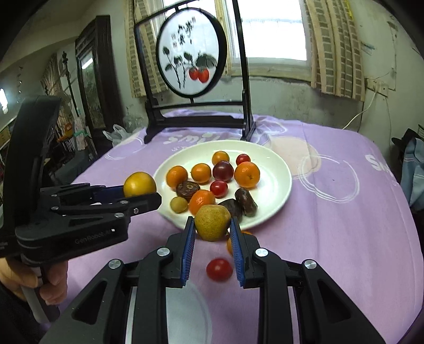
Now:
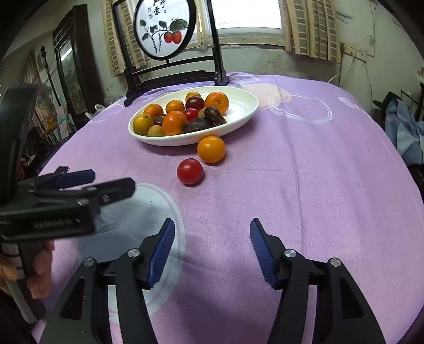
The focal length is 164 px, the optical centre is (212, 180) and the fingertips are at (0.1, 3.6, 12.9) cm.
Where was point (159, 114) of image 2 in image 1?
[184, 180]
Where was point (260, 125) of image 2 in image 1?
[290, 206]
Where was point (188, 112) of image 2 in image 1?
[217, 185]
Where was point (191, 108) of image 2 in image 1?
[219, 178]
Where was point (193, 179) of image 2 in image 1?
[222, 278]
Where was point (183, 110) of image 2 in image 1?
[211, 179]
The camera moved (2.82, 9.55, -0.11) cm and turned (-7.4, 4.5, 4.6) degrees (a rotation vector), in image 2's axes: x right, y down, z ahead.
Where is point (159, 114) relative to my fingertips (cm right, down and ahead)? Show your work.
In image 1: (184, 180)
Lens distortion: too large to triangulate
Estimated depth ≈ 29.2 cm
Right of the camera ≈ -10.6 cm
Down from the camera ≈ -13.1 cm
From the fingertips = (right, down, depth) − fingertips = (-10.6, -13.1, 29.2) − (0.1, 3.6, 12.9) = (-10.7, -16.7, 16.3) cm
Is that point where the fingertips would close? no
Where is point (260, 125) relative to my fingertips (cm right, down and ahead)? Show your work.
In image 1: (290, 206)
Lens distortion: too large to triangulate
Estimated depth ≈ 26.6 cm
Right of the camera ≈ 8.4 cm
Down from the camera ≈ -9.6 cm
From the fingertips = (right, down, depth) − fingertips = (8.4, -9.6, 26.6) − (0.1, 3.6, 12.9) = (8.3, -13.2, 13.7) cm
Is that point where the fingertips would close? no
